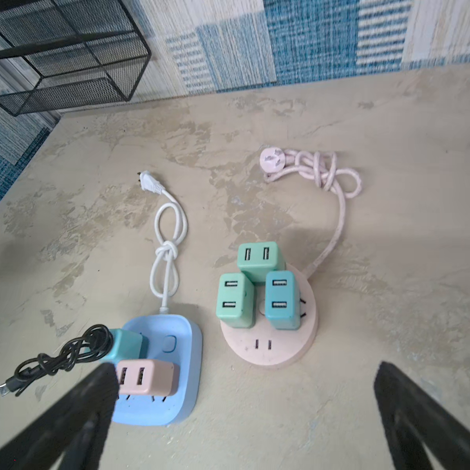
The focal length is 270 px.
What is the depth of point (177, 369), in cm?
25.7
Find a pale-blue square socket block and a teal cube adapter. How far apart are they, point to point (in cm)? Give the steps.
Pale-blue square socket block: pixel (281, 288), depth ≈ 22.7 cm
Teal cube adapter: pixel (260, 257), depth ≈ 24.6 cm
Offset across the image ≈ 2.9 cm
Depth offset = 24.6 - 22.7 = 1.9 cm
Straight-line distance = √(offset across the image² + depth offset²) = √(2.9² + 1.9²) = 3.5 cm
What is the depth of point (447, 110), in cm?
35.6
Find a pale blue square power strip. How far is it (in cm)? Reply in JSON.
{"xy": [171, 335], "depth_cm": 28.4}
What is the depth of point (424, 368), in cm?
23.5
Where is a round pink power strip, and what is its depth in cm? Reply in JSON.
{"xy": [268, 346], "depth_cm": 25.2}
